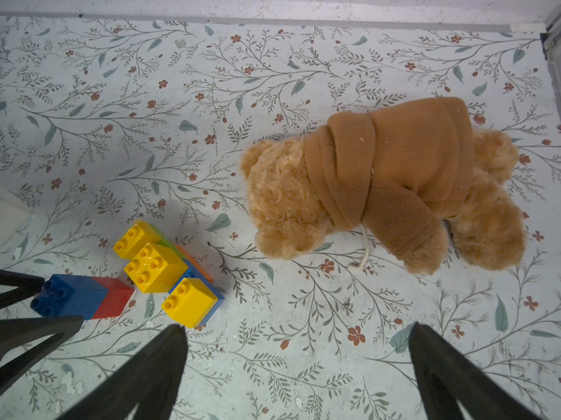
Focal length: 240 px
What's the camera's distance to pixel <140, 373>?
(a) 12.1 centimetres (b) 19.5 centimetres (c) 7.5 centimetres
(c) 7.5 centimetres
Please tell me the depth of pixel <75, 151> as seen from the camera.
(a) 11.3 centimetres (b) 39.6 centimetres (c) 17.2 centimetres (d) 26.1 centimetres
(b) 39.6 centimetres
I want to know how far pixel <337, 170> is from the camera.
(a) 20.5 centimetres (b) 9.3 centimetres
(a) 20.5 centimetres
